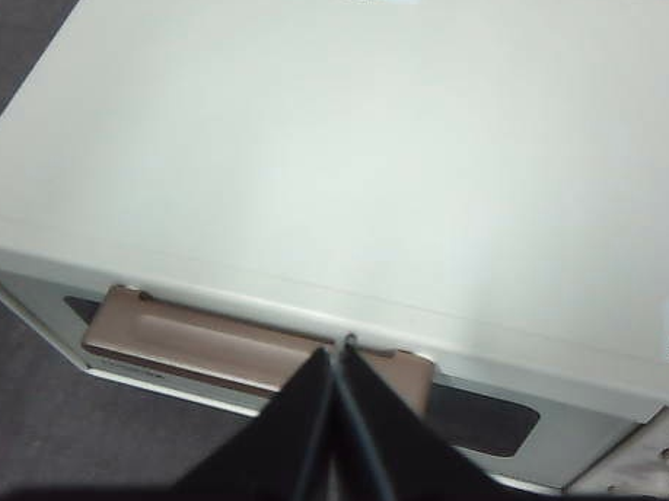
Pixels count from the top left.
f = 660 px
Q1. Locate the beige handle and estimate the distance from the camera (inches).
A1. (198,347), 9.8 inches

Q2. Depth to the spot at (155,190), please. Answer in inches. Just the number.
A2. 10.6

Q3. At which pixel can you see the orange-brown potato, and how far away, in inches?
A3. No orange-brown potato visible.

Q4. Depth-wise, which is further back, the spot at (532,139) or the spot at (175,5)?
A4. spot at (175,5)

